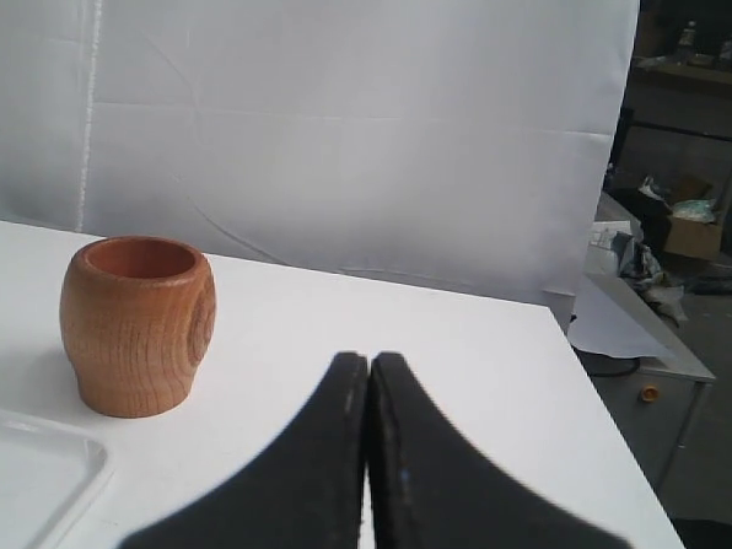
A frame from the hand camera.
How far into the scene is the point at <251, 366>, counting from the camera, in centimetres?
52.4 cm.
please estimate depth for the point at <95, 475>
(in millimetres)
383 mm.
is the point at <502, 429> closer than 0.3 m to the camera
Nope.
